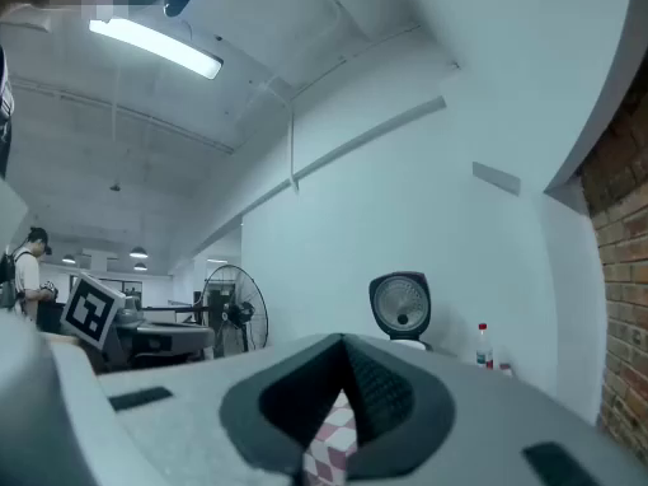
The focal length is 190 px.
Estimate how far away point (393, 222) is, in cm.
102.3
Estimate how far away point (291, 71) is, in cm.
146.4
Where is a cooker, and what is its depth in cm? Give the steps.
Location: (400, 307)
Edge pixels: (371, 307), (430, 307)
Size in pixels = 430 - 371 = 59 px
Actual size ≈ 24.7 cm
Distance = focal length × actual size / size in pixels = 190 × 24.7 / 59 = 79.5 cm
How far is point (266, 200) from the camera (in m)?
1.84
